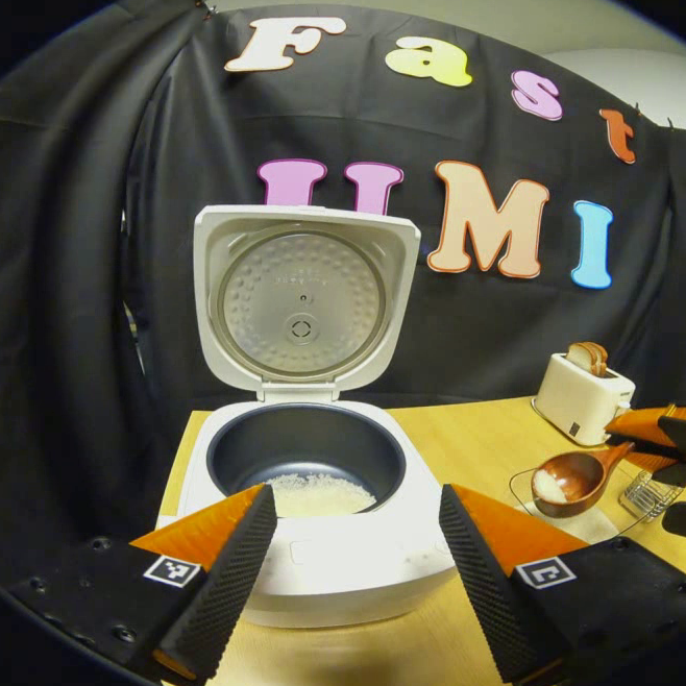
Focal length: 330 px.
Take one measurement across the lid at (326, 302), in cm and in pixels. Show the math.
Real span ≈ 22.3 cm
Opposite edges: (196, 302), (406, 302)
Apparent span = 406 - 196 = 210 px
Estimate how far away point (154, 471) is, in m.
0.64
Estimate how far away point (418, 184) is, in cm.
63.2
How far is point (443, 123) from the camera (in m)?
0.58
